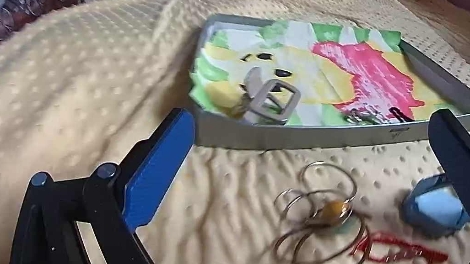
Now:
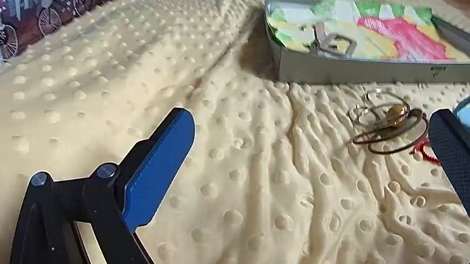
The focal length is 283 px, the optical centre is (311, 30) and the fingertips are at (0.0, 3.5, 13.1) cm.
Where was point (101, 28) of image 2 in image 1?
[15, 65]
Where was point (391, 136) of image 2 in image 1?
[327, 233]
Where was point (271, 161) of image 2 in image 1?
out of view
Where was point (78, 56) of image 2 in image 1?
out of view
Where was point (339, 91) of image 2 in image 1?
[271, 164]
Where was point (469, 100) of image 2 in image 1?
[433, 185]
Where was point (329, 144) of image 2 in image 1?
[246, 248]
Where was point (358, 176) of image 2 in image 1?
out of view
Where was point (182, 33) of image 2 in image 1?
[100, 71]
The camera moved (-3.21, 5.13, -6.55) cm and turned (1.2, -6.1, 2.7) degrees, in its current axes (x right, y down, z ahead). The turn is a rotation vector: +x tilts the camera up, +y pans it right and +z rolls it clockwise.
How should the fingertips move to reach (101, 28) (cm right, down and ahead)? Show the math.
Same point in image 1: (15, 65)
Lens distortion: too large to triangulate
Estimated depth ~ 25.3 cm
Right of the camera ~ -23.6 cm
Down from the camera ~ -0.3 cm
Offset = (right, down, depth) - fingertips = (-23.6, -0.3, 25.3) - (0.0, 3.5, 13.1) = (-23.6, -3.8, 12.2) cm
If I closed now, would that point be between the fingertips? no
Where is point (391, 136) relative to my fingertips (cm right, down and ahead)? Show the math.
Same point in image 1: (327, 233)
Lens distortion: too large to triangulate
Estimated depth ~ 20.8 cm
Right of the camera ~ 6.4 cm
Down from the camera ~ 8.4 cm
Offset = (right, down, depth) - fingertips = (6.4, 8.4, 20.8) - (0.0, 3.5, 13.1) = (6.4, 4.9, 7.7) cm
If I closed now, would that point be between the fingertips? no
